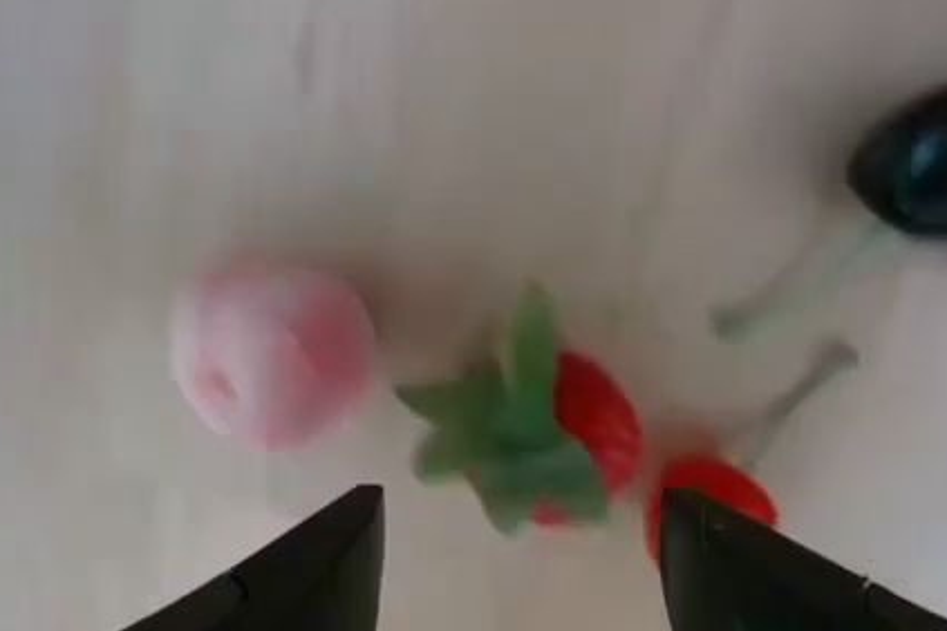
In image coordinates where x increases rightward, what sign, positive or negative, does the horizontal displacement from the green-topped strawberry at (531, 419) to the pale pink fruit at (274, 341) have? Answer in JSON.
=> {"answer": "negative"}
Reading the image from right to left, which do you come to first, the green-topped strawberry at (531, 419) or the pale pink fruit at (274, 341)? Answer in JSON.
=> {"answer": "the green-topped strawberry"}
